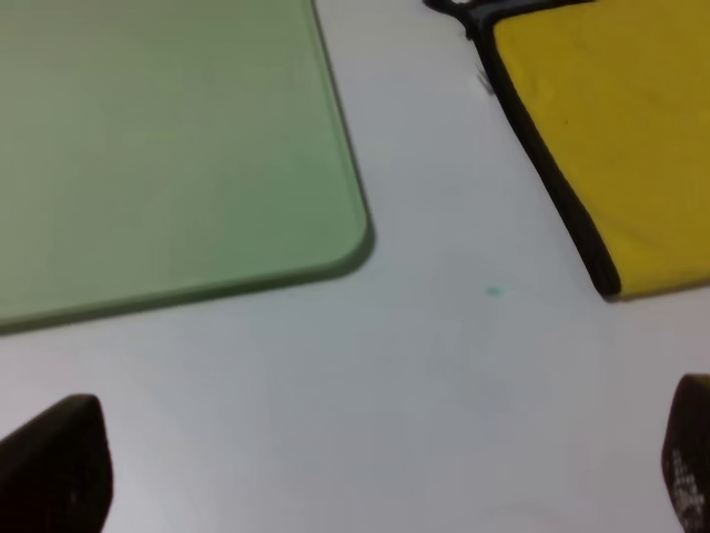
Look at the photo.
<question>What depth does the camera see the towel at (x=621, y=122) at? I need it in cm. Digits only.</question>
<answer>46.8</answer>
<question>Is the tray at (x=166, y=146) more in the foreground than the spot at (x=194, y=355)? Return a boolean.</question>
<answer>false</answer>
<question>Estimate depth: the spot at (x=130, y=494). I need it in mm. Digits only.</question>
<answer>343</answer>
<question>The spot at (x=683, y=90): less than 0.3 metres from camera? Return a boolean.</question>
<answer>false</answer>
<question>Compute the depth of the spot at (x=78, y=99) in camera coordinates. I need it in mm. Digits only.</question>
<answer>486</answer>
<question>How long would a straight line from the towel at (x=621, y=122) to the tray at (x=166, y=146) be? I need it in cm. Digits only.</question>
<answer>31.2</answer>
